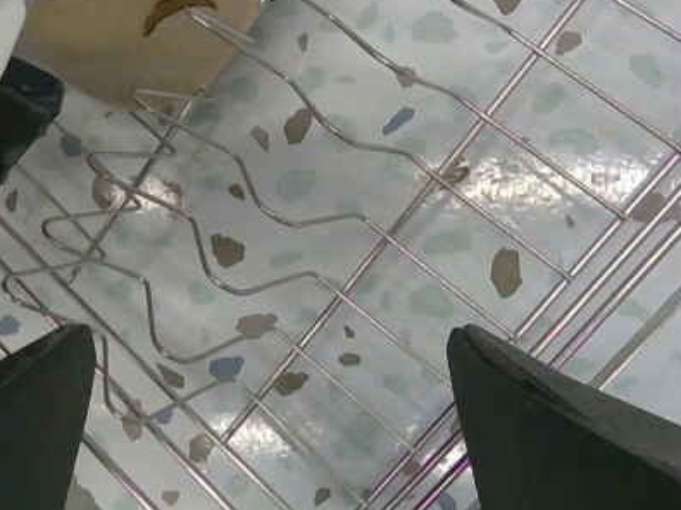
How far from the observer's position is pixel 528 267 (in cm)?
28.9

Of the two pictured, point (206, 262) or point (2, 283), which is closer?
point (206, 262)

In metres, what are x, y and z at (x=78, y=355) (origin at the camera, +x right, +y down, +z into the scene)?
(-0.055, 0.021, 0.138)

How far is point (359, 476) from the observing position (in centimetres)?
30.5

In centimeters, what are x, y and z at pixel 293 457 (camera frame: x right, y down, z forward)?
(-2.2, 9.4, 31.3)

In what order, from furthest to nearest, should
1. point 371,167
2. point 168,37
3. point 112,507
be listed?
point 112,507, point 371,167, point 168,37

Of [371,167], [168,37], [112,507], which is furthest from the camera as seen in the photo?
[112,507]

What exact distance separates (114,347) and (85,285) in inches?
1.44

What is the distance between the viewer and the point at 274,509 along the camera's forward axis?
31.5 cm

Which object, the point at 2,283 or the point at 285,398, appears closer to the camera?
the point at 285,398

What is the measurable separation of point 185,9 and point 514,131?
5.64 inches

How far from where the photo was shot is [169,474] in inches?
12.99

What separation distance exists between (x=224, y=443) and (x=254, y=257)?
0.298 feet

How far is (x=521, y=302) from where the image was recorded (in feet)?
0.948

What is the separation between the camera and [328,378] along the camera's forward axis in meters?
0.308

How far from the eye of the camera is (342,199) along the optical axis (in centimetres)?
31.0

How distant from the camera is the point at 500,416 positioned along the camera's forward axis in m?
0.121

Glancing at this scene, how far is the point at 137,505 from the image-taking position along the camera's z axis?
0.335 m

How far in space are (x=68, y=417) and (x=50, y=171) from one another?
25.8 centimetres

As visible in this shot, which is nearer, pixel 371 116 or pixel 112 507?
pixel 371 116

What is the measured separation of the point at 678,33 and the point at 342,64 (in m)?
0.135

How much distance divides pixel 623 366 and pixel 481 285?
2.46 inches

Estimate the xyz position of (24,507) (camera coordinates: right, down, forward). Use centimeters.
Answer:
(-5.2, 4.2, 10.7)
